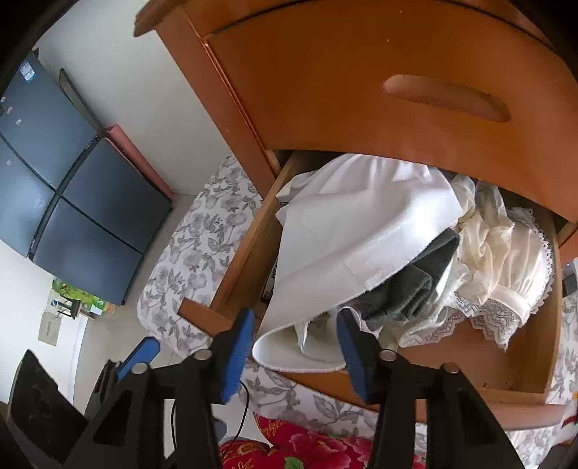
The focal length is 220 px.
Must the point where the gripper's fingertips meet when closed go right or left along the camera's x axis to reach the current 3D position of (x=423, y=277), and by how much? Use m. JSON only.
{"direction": "right", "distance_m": 0.077}

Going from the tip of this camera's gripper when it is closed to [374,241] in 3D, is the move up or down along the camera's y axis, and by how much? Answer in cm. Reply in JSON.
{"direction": "up", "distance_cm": 4.3}

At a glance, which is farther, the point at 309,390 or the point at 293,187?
the point at 309,390

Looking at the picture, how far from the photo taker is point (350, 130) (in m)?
0.170

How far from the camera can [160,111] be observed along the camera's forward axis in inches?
26.45

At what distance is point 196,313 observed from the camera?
0.167 metres

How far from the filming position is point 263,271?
25.4 cm

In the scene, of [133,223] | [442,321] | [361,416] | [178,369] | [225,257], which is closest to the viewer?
[178,369]

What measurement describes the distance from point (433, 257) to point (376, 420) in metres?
0.326

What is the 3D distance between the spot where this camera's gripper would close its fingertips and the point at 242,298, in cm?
11.5

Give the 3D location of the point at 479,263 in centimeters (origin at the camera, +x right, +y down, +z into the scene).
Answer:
(15.1, 0.9, 13.2)

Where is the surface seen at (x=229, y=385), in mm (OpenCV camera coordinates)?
(-23, 49, 69)

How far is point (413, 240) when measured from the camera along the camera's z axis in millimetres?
123

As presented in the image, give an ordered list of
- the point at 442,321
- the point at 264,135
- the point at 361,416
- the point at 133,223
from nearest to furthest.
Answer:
1. the point at 442,321
2. the point at 264,135
3. the point at 361,416
4. the point at 133,223

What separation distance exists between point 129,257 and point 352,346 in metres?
1.490

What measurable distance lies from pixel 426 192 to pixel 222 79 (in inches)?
7.81

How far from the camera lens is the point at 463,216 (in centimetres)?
14.6

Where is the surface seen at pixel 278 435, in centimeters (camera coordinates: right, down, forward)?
(-2.3, 29.2, 26.3)

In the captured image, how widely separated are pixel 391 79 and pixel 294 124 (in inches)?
4.12

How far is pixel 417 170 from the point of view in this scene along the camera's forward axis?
15.7 cm

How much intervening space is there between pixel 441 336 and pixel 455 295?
2.35 inches

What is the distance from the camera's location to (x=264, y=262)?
25.3 centimetres

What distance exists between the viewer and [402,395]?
0.051m

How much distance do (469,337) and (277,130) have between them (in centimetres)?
29.3

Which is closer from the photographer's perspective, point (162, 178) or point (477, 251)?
point (477, 251)

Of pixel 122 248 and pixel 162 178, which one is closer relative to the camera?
pixel 122 248

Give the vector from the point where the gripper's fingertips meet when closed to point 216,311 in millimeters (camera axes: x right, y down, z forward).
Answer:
(-74, 20, 70)
